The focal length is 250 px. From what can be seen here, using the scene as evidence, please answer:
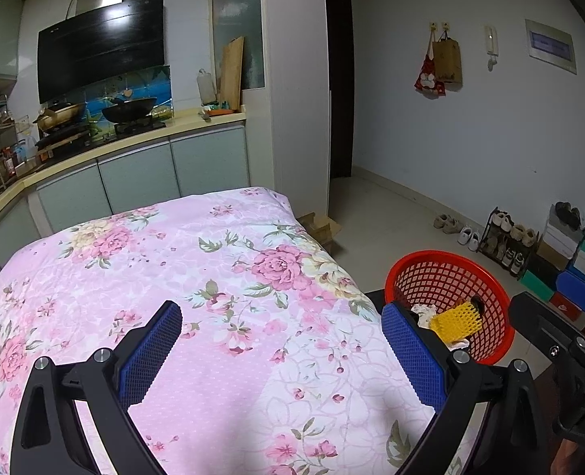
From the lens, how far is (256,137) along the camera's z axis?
3.595 feet

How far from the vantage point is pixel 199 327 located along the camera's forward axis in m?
0.230

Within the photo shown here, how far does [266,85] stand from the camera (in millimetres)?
865

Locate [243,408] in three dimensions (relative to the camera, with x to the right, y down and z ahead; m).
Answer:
(-0.037, 0.136, 0.162)

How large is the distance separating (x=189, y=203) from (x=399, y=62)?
2.082 m

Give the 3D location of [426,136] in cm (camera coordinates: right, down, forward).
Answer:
(109.6, -81.0, 170.1)

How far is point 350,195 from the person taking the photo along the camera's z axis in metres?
2.111

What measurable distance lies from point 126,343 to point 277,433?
0.464 feet

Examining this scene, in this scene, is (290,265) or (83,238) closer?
(290,265)

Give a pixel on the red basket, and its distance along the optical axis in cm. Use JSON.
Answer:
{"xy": [487, 290], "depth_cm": 29.5}

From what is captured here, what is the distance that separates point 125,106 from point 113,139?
17.3 centimetres

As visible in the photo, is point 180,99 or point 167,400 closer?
point 167,400

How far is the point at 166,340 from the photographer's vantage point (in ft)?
0.284

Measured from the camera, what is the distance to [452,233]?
5.200ft

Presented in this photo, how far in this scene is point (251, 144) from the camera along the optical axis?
3.814 ft

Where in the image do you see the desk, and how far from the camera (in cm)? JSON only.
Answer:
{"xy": [200, 290], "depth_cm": 27.3}

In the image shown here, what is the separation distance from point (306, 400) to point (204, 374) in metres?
0.092

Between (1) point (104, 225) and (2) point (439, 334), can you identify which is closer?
(2) point (439, 334)

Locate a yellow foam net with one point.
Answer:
(454,323)

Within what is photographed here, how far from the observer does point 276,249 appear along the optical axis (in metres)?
0.335

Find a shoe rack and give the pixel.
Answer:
[507, 242]
